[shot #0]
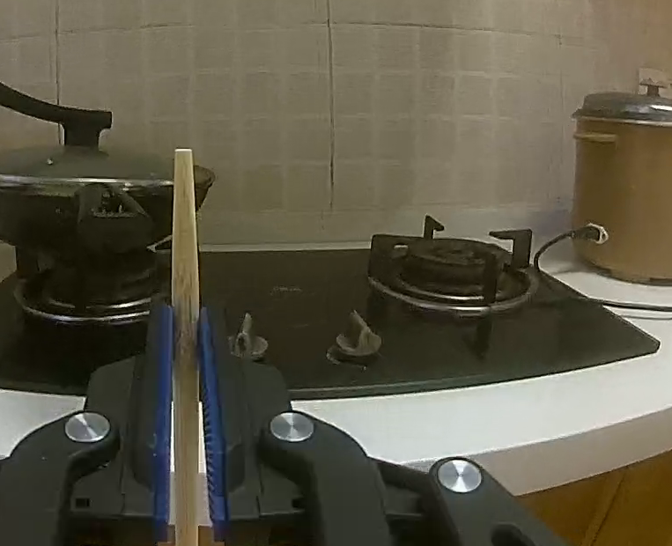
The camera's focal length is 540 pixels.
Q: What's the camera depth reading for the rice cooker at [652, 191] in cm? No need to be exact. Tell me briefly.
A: Somewhere near 64 centimetres.
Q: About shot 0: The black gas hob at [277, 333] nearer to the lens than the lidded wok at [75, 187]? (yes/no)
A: No
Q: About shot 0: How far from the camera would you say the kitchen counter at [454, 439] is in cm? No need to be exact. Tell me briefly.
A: Maybe 37 centimetres.
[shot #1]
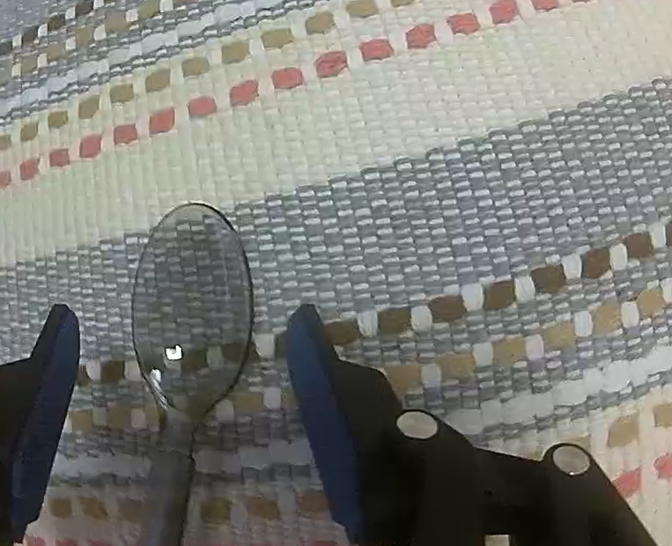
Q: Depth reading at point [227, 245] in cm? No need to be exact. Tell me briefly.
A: Maybe 14 centimetres.
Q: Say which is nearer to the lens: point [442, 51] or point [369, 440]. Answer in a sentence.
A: Point [369, 440] is the nearer one.
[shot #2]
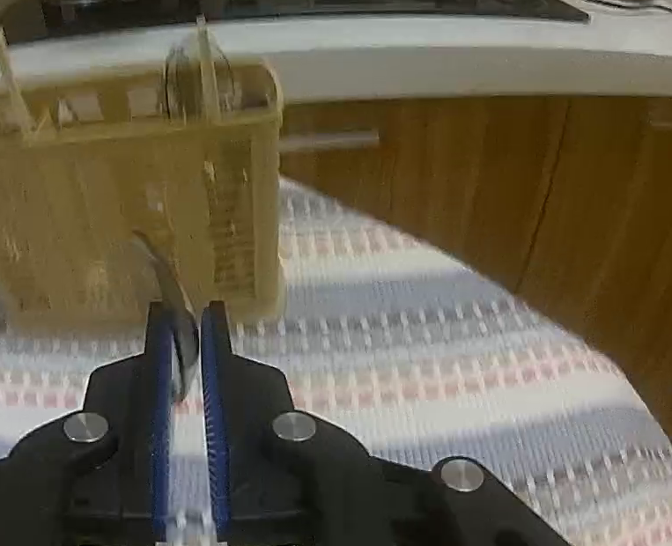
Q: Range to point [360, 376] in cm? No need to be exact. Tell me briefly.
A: Depth: 31 centimetres.
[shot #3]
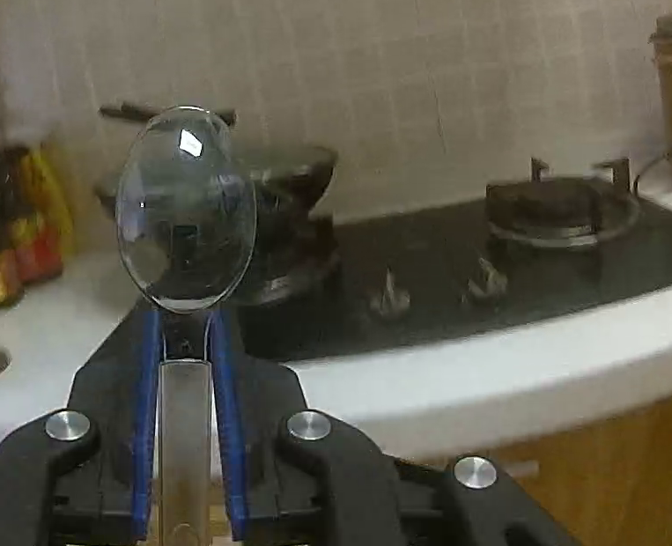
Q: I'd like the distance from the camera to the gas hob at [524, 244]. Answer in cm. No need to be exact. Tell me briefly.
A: Close to 63 centimetres.
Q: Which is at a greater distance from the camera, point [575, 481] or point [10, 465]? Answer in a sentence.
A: Point [575, 481] lies farther out.
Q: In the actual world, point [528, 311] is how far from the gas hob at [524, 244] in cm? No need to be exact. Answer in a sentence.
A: That's roughly 17 centimetres.
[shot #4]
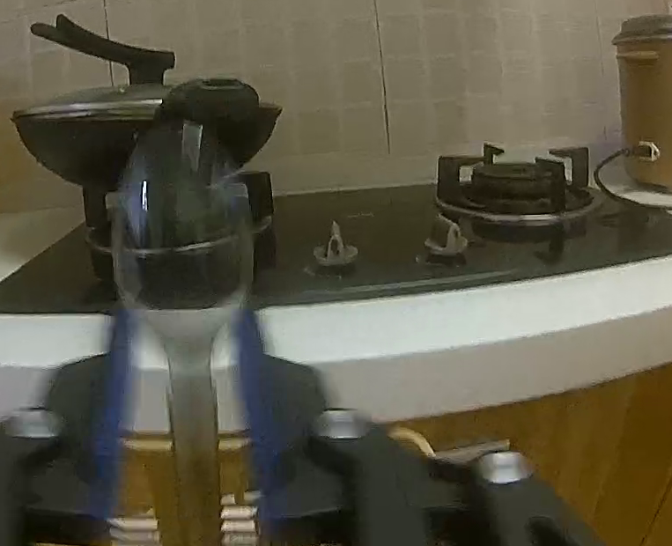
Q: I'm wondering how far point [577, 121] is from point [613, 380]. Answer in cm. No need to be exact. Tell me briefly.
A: Just about 68 centimetres.
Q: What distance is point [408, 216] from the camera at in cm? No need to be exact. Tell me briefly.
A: 63 centimetres, roughly.
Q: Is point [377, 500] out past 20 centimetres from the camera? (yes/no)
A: No
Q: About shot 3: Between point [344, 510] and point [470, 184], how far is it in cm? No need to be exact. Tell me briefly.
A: roughly 92 centimetres
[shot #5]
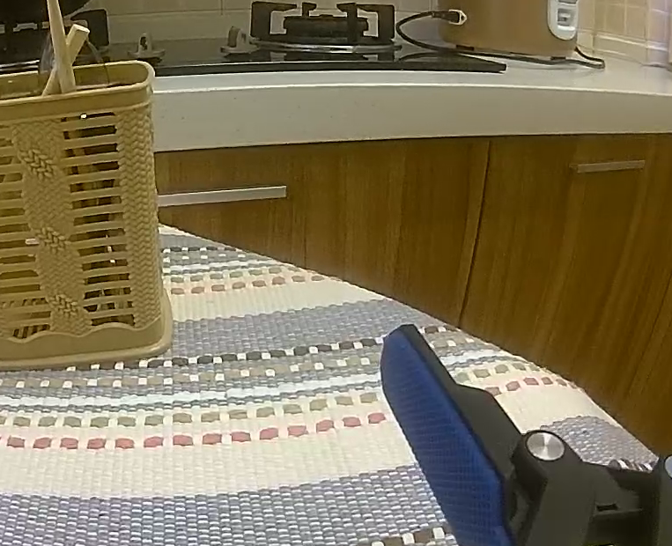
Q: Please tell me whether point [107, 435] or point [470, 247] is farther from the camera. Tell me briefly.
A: Looks like point [470, 247].
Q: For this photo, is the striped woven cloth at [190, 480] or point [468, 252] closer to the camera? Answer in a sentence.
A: Pretty sure it's the striped woven cloth at [190, 480].
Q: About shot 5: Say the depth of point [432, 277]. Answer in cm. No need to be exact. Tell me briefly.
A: Estimated at 60 centimetres.
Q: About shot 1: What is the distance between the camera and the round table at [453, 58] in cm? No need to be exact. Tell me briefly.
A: Around 13 centimetres.
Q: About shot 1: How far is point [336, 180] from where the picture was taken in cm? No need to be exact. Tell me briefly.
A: Roughly 14 centimetres.
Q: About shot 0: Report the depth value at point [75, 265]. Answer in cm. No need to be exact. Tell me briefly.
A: Looks like 56 centimetres.
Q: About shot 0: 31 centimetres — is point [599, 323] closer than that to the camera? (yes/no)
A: No
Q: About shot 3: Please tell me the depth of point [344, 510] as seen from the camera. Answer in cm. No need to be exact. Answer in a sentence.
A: The camera is 7 centimetres from point [344, 510].
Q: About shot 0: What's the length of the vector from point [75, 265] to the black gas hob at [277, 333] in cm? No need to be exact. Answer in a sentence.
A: My estimate is 25 centimetres.
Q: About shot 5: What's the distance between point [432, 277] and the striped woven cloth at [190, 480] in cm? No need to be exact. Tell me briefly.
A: roughly 43 centimetres
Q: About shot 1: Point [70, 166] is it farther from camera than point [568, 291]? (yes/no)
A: Yes
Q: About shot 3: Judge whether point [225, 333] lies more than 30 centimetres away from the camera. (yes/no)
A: No
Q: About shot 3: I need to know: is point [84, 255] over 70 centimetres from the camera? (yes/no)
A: Yes
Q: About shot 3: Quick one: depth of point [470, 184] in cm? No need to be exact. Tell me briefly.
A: About 94 centimetres from the camera.
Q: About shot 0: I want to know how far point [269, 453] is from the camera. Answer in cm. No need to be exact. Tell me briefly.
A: 8 centimetres.
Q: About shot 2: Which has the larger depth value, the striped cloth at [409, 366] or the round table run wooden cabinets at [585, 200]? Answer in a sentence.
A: I'd go with the round table run wooden cabinets.
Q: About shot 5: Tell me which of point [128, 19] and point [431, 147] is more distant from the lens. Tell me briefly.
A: Point [128, 19], by depth.
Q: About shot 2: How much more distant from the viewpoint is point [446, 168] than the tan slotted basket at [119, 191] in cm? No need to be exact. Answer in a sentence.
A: It's 30 centimetres deeper.
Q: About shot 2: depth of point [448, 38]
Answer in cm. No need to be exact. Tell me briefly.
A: Depth: 46 centimetres.
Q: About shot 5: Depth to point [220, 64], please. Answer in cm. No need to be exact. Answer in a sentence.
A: That's 49 centimetres.
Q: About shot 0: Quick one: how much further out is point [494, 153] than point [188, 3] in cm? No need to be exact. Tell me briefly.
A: Something like 17 centimetres.
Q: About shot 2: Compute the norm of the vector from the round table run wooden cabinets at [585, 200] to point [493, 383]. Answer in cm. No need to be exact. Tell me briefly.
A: About 42 centimetres.
